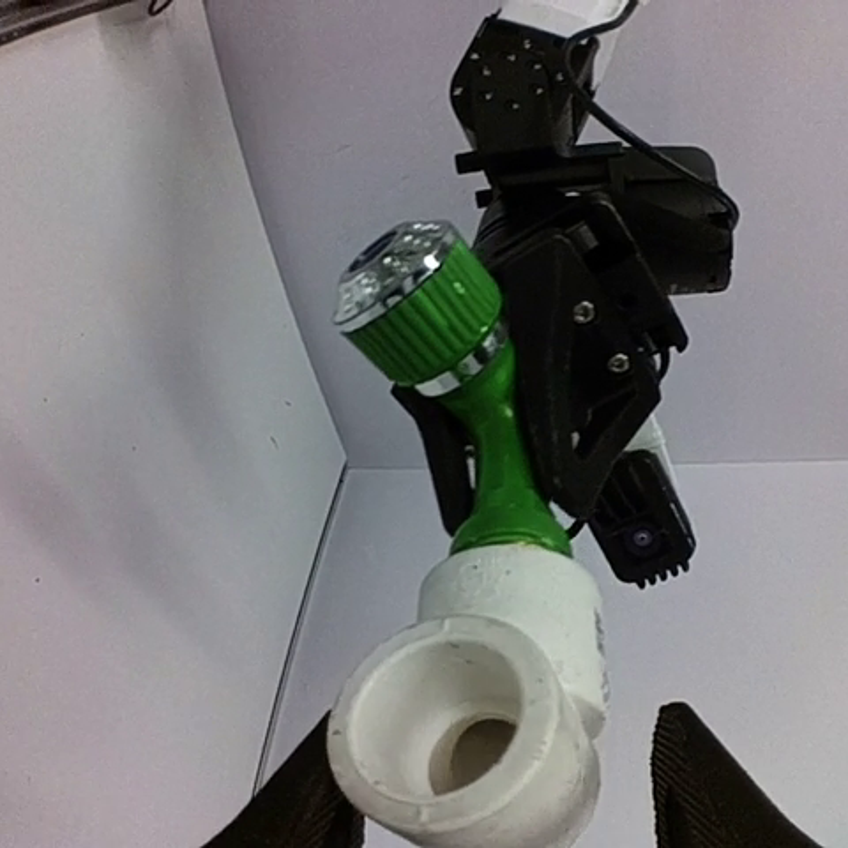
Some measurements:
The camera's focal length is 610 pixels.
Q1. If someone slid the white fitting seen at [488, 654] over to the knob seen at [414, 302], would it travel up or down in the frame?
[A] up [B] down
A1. [A] up

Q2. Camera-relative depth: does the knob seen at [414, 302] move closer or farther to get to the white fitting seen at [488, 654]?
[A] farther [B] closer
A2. [B] closer

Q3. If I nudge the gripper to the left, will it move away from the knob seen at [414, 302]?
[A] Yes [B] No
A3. [B] No

